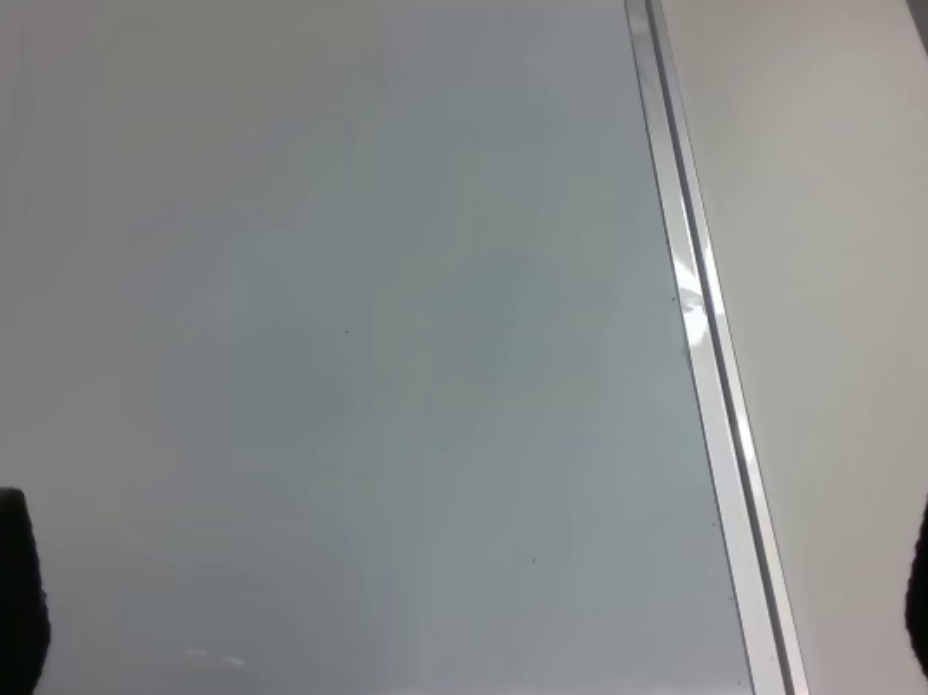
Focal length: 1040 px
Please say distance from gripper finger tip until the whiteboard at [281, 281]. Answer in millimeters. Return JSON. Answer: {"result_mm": 308}
